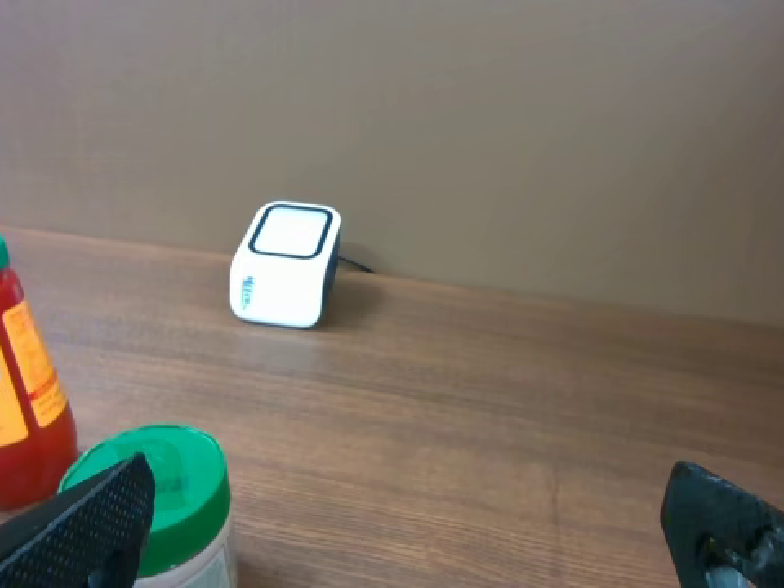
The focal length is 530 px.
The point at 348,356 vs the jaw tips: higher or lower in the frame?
higher

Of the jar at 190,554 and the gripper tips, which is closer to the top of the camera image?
the gripper tips

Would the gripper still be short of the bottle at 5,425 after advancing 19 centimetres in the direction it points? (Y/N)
N

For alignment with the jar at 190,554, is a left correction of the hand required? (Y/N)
Y

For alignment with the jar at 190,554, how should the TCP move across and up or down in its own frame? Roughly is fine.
left by 0.08 metres and down by 0.11 metres

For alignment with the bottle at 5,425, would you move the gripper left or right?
left

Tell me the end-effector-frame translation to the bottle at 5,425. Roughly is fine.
left by 0.21 metres, down by 0.11 metres and forward by 0.15 metres

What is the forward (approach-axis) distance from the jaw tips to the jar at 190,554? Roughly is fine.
0.07 metres

